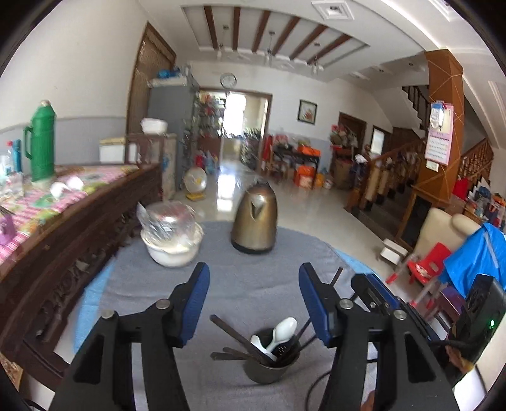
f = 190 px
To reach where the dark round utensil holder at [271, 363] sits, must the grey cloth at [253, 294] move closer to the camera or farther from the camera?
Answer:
Closer
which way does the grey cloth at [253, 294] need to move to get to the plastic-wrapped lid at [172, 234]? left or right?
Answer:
Left
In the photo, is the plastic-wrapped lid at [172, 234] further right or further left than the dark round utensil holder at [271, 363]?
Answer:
Left
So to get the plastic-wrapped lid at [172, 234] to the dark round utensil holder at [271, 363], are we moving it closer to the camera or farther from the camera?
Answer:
Closer
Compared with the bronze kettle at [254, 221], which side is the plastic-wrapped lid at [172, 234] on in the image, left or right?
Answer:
Left
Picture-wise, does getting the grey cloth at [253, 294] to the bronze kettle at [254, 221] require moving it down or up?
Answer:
Up
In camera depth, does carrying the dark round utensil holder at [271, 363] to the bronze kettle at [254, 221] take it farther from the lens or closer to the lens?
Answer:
Farther
